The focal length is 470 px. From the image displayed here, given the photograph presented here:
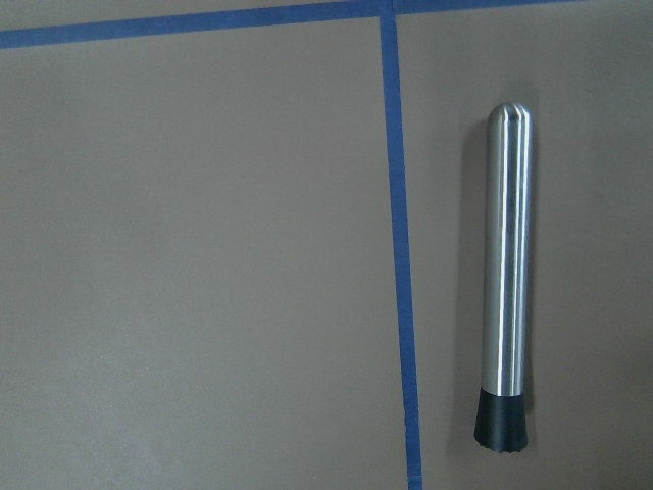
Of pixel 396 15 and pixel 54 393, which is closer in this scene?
pixel 396 15

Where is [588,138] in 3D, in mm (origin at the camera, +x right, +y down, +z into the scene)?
(158, -66, 287)

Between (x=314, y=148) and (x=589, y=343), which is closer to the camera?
(x=314, y=148)

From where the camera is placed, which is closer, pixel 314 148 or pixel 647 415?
pixel 314 148

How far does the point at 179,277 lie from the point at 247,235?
0.051m

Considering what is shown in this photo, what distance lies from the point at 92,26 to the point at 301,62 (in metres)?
0.122

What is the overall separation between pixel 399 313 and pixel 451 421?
0.270 feet

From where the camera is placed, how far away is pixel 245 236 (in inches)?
11.57

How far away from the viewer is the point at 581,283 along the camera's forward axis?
0.301 m

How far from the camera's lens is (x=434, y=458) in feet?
1.045

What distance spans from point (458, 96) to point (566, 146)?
0.073 metres

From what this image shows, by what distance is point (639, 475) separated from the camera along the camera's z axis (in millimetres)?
323

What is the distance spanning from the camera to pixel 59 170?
0.286 meters

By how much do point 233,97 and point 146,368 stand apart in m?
0.179

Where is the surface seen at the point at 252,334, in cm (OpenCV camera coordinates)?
(-4.8, 5.5, 30.3)

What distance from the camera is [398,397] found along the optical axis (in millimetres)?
311

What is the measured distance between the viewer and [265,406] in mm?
311

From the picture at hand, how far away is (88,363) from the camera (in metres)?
0.305

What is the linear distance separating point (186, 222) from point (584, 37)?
26.2cm

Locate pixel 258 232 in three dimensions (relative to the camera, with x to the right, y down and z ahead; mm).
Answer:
(-42, -10, 294)

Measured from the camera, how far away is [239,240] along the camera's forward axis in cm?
29.4
